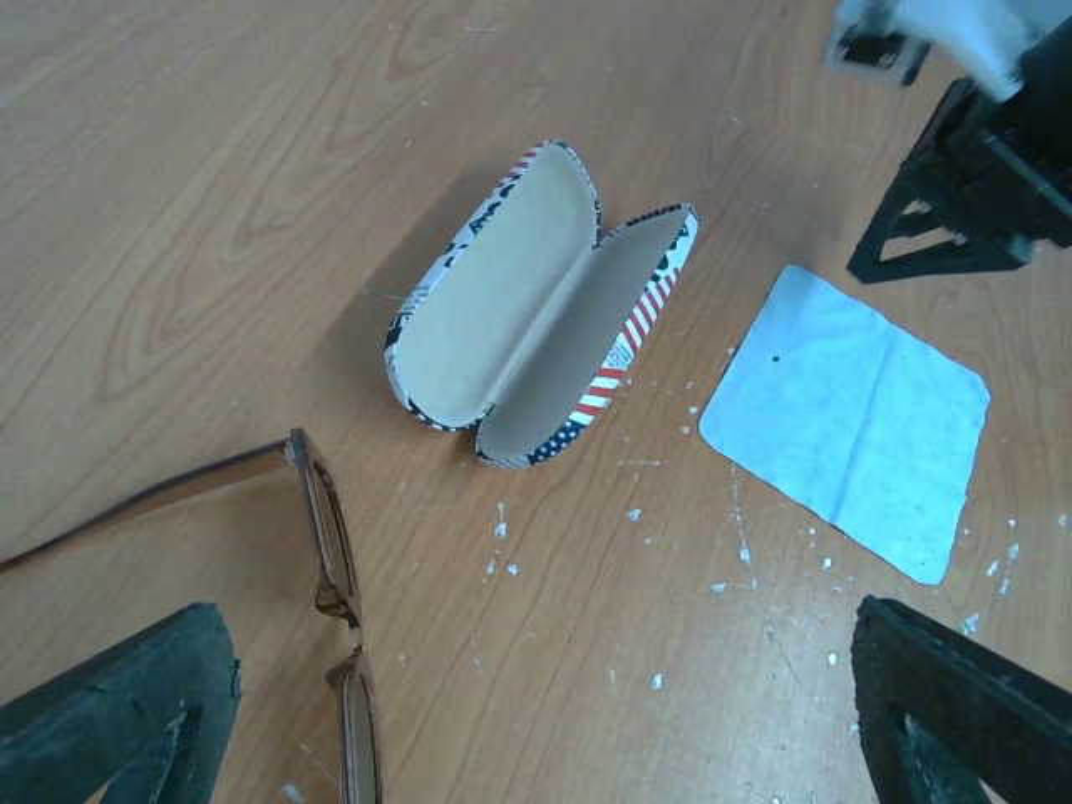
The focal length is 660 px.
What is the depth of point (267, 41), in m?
0.373
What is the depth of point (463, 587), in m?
0.257
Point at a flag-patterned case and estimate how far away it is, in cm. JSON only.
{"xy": [523, 327], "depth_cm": 31.0}
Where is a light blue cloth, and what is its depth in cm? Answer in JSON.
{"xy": [834, 406], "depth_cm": 33.6}
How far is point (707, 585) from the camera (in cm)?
27.8
